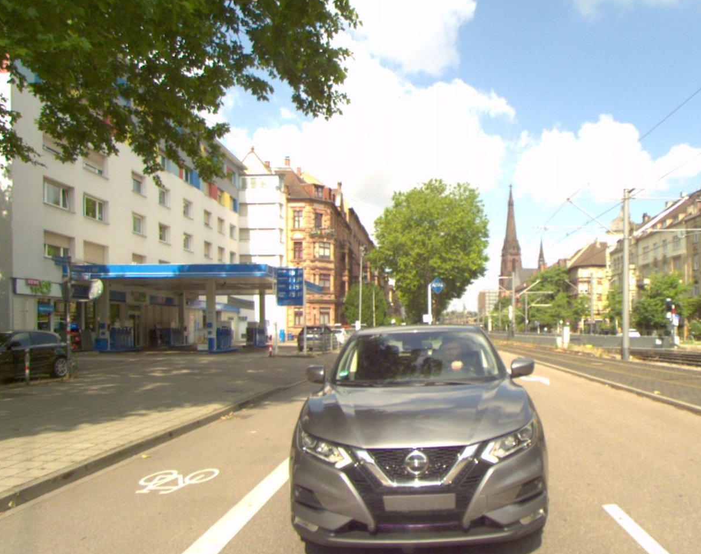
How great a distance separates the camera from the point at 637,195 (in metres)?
22.4

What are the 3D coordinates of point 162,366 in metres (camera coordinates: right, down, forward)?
(-7.38, 3.73, 22.35)

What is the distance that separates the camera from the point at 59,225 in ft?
102

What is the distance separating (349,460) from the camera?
2.99m

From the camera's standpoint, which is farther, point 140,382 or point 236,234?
point 236,234

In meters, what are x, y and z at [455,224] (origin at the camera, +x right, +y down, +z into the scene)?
(12.65, -5.99, 60.70)

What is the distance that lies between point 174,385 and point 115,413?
465cm

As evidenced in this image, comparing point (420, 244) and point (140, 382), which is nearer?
point (140, 382)

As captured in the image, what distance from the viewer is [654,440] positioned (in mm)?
6481

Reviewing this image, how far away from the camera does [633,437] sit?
681 cm

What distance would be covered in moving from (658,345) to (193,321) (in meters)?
37.3

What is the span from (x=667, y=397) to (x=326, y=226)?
168 ft

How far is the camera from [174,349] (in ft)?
120

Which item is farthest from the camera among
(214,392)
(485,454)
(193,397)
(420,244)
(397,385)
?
(420,244)

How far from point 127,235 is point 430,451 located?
37525mm

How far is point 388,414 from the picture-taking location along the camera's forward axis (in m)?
3.80

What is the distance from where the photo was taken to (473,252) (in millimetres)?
64845

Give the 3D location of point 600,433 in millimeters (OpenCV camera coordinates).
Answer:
(3740, 2304, 7147)

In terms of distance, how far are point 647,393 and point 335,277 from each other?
4983cm

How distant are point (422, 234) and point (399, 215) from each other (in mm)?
4368

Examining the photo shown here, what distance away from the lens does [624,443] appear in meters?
6.53

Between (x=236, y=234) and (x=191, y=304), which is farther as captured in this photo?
(x=236, y=234)

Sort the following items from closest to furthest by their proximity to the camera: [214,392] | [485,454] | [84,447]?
[485,454]
[84,447]
[214,392]
